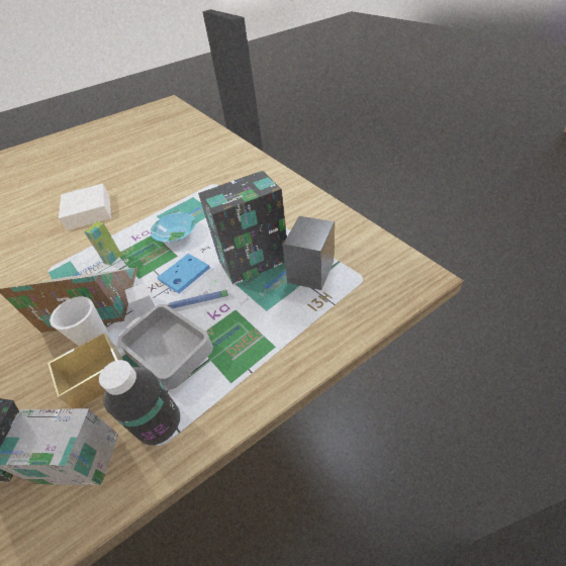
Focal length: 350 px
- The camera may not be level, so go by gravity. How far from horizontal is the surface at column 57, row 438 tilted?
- 0 degrees
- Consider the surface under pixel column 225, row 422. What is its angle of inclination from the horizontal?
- 0 degrees
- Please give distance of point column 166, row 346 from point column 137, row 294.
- 97mm
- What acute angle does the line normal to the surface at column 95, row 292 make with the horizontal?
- 0 degrees
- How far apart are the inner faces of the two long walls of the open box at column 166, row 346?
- 72mm
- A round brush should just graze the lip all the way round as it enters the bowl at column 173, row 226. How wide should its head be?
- 81mm
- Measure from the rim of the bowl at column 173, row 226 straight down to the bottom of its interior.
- 16mm
